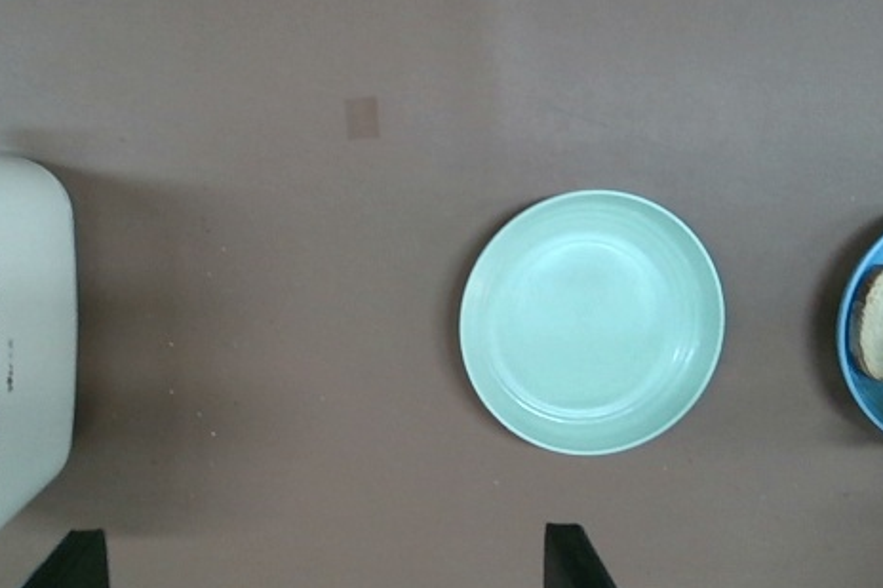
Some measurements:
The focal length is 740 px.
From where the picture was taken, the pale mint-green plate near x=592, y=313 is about 55.9 centimeters away.
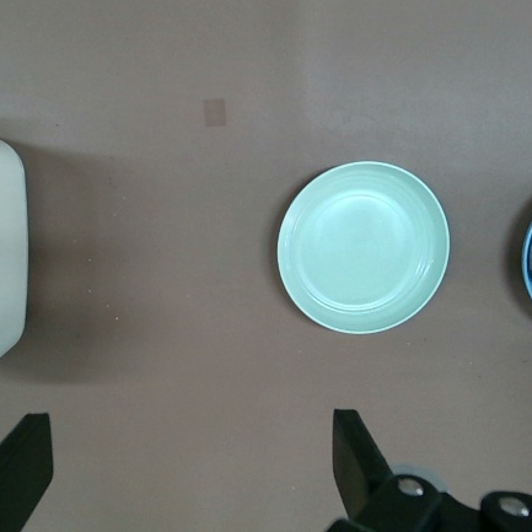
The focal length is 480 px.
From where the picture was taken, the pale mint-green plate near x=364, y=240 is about 55.5 centimeters away.
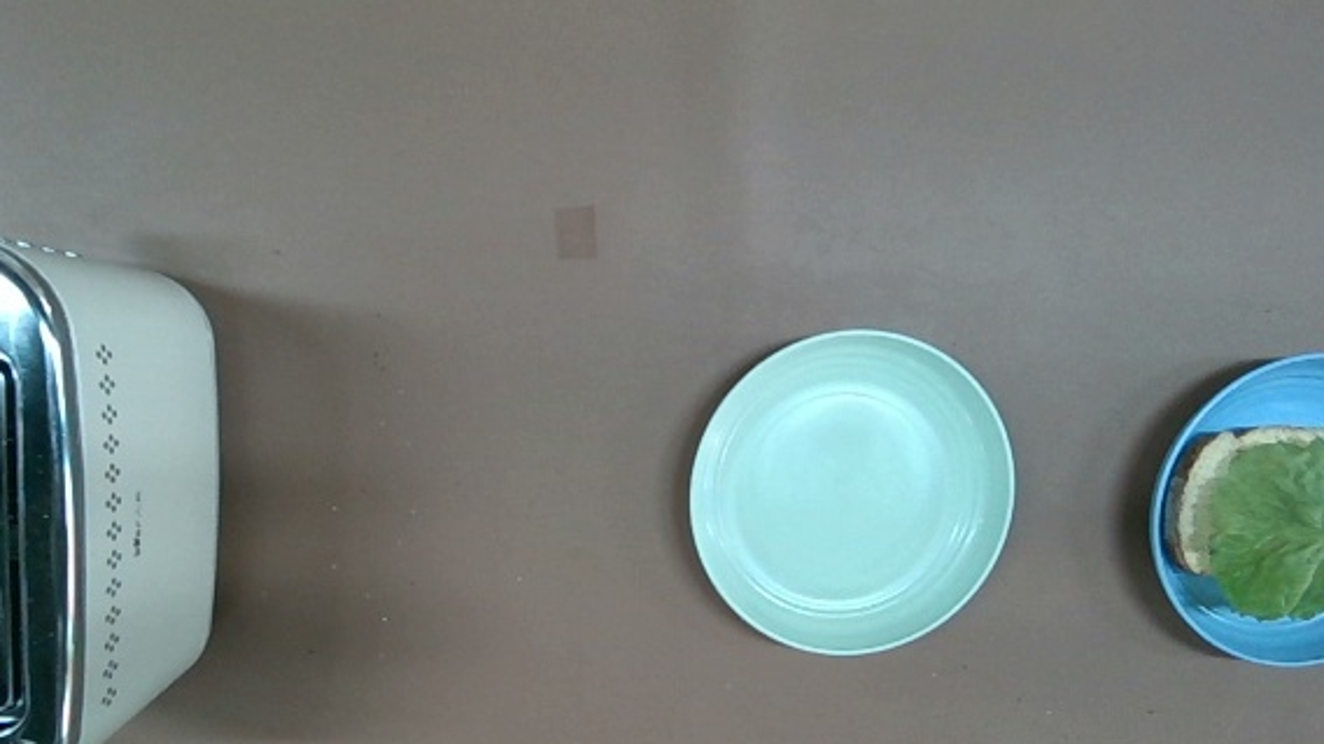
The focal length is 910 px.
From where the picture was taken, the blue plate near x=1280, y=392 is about 55.9 centimeters away.
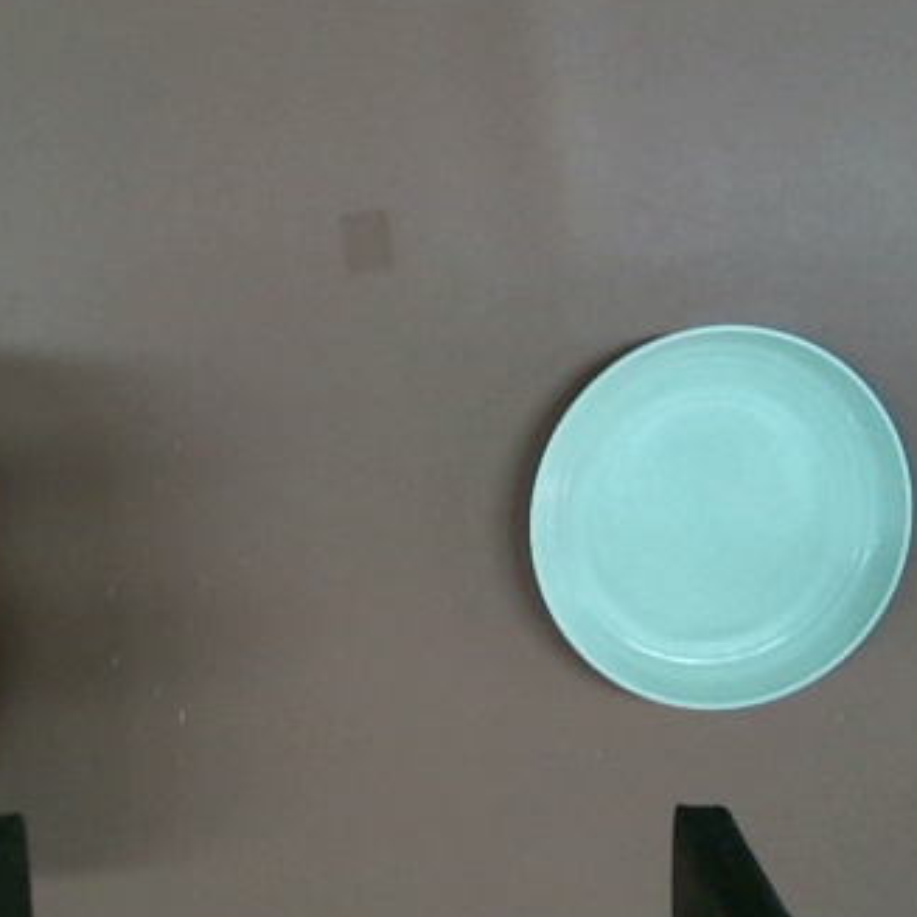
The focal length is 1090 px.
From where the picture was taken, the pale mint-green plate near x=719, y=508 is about 56.6 centimeters away.
